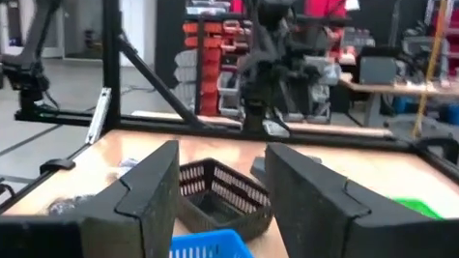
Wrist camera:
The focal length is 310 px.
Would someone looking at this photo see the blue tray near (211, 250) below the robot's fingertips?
Yes.
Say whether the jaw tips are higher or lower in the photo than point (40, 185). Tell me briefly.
In the photo, the jaw tips appear higher than point (40, 185).
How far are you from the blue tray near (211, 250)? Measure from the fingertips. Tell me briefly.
About 237 mm straight-line.
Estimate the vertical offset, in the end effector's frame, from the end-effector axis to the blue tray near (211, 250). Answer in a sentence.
It's 192 mm down.
